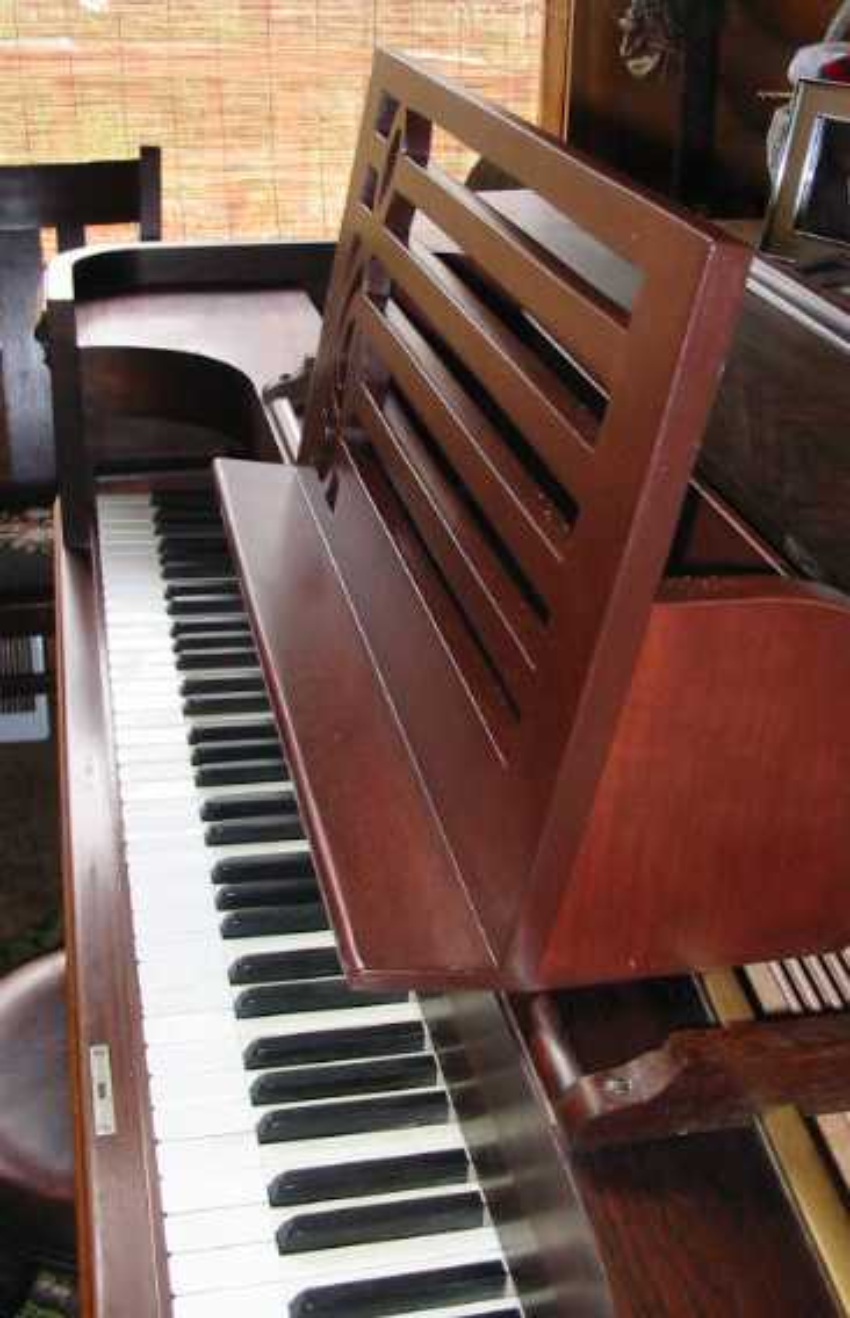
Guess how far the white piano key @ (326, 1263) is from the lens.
Approx. 1.025 m
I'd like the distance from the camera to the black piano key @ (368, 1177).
Approx. 1.059 m
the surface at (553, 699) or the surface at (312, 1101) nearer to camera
The surface at (553, 699)
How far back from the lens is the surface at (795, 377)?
Approx. 1.101 m
